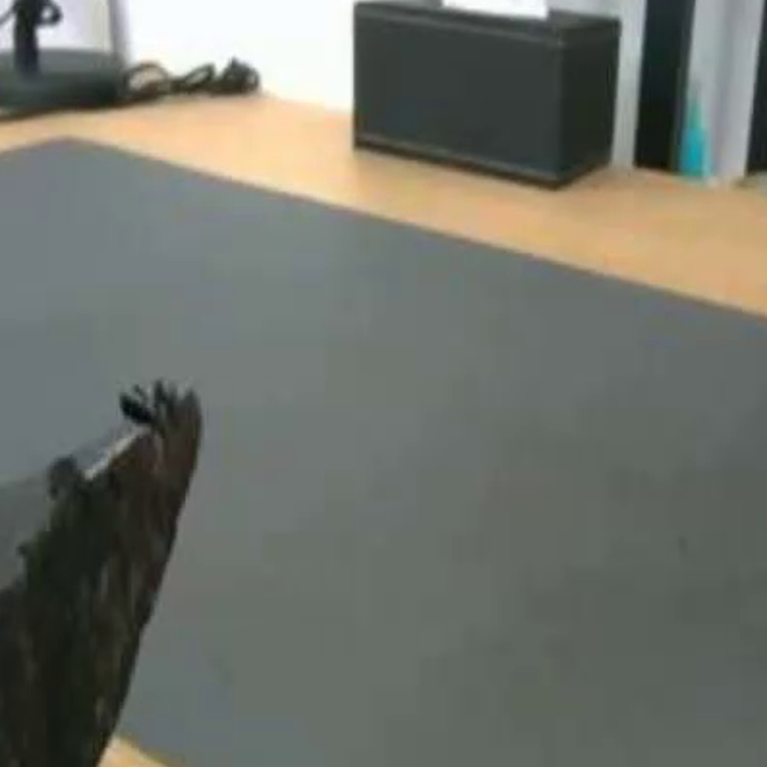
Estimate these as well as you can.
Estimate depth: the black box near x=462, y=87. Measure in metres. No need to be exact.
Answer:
About 0.77 metres.
